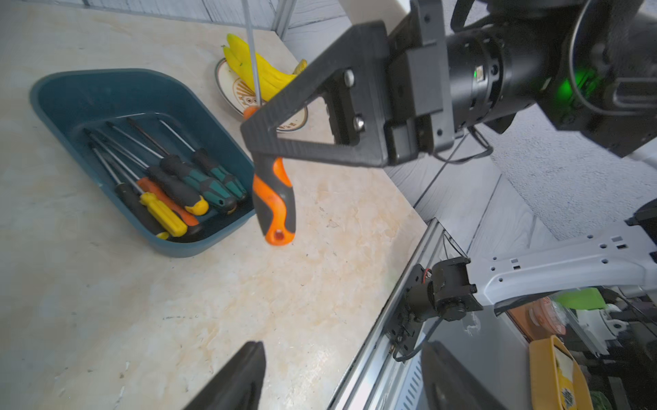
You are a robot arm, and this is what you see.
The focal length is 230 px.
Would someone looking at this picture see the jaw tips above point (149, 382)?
Yes.

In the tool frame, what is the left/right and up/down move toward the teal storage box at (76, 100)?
Left: 319 mm, then up: 80 mm.

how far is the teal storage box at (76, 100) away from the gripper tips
414 mm.

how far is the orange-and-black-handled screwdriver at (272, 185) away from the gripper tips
83 mm.

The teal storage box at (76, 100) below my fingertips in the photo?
No.

